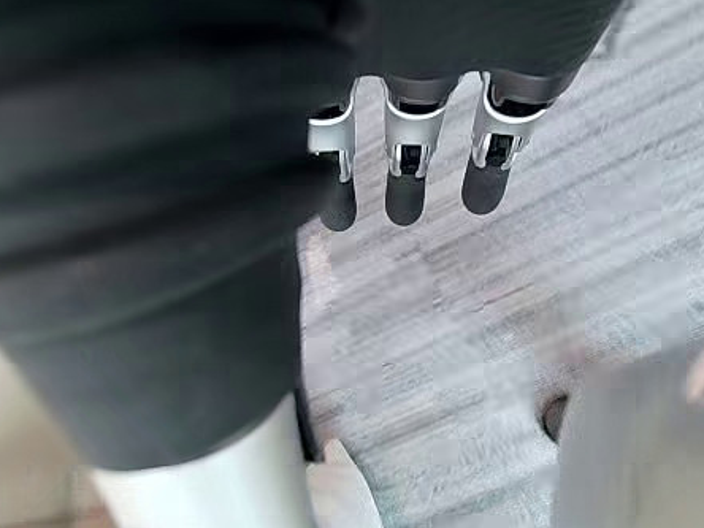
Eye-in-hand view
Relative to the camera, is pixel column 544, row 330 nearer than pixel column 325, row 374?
Yep.
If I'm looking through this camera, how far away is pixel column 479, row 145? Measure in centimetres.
14.4 cm.
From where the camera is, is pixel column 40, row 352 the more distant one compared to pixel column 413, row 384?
Nope.
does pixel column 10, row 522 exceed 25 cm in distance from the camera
Yep.
